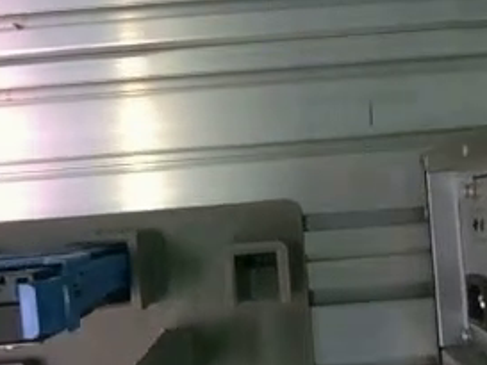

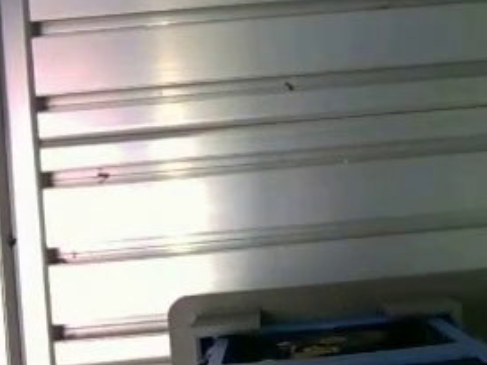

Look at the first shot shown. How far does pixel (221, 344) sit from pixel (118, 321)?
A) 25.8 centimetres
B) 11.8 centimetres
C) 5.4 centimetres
C) 5.4 centimetres

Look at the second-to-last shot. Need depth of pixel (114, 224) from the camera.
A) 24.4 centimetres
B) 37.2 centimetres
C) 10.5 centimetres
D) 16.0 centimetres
B) 37.2 centimetres

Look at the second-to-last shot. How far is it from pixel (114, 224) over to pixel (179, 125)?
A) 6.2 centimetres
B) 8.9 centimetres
A) 6.2 centimetres

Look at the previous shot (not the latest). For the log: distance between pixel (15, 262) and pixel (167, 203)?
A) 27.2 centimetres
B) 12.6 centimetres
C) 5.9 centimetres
B) 12.6 centimetres

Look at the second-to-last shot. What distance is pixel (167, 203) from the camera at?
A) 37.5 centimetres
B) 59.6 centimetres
A) 37.5 centimetres

